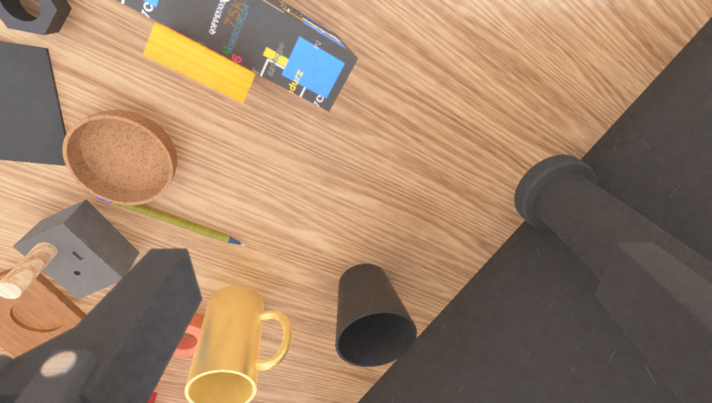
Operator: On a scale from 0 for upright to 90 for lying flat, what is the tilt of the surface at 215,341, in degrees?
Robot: 0 degrees
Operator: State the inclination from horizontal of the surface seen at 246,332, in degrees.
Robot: 90 degrees
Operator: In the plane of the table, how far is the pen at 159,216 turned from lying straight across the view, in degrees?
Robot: 31 degrees
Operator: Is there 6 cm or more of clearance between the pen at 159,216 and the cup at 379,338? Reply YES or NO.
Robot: YES
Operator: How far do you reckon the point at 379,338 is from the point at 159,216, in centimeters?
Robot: 28 cm
